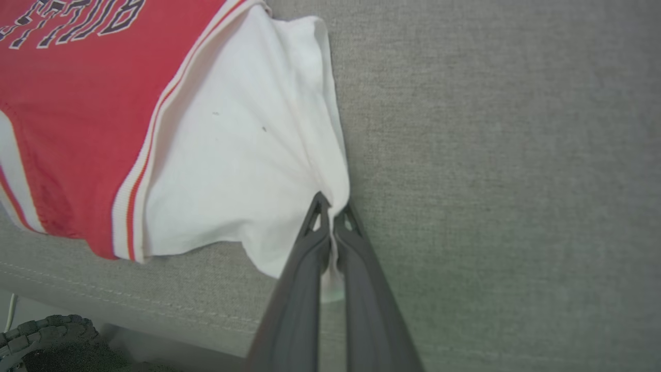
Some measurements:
> Estimate how far from the lens pixel (245, 122) is.
138 mm
> Estimate the camera's range to pixel (206, 143).
138 mm
> Quick one: depth of pixel (464, 145)?
122 mm
> How far does the camera sit from pixel (576, 351)?
100 mm
> What distance is pixel (413, 258) from the camera at?
118 mm
> What distance separates pixel (487, 241) from the camera?
114 mm
> Roughly how far is pixel (245, 122) from pixel (206, 143) in the actual scene?
24 mm
> Distance between pixel (413, 258) and pixel (567, 138) please
92 mm
